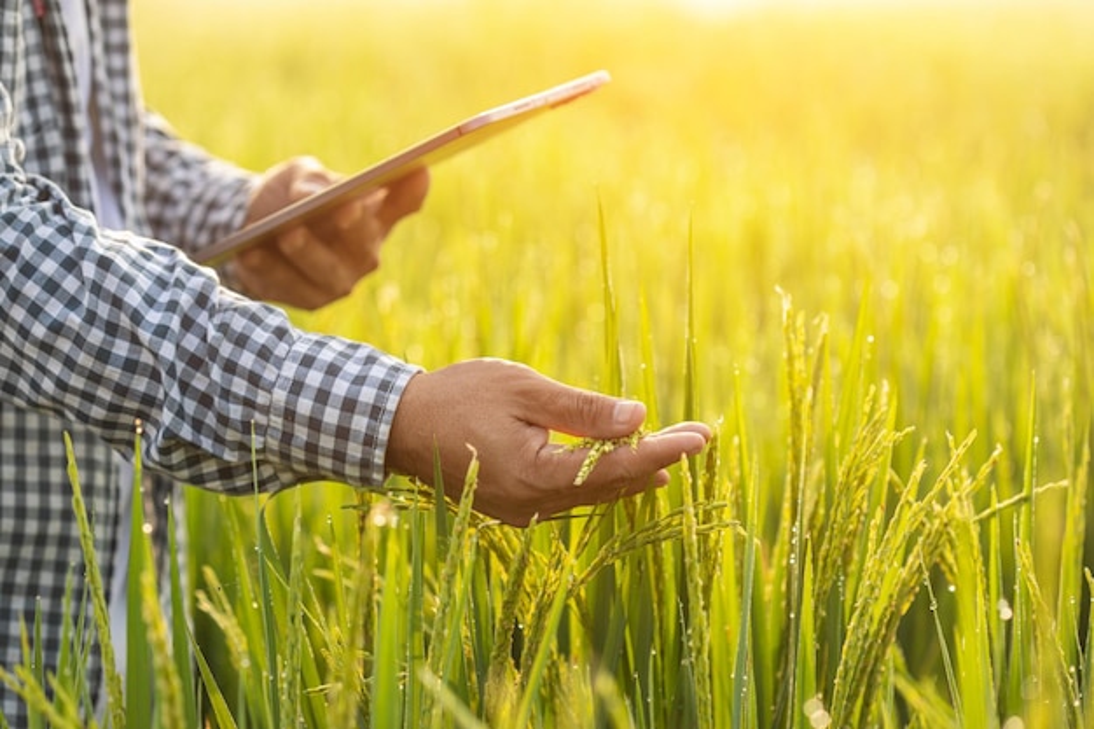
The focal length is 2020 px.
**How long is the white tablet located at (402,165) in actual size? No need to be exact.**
26 cm

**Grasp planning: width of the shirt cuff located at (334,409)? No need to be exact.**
7 cm

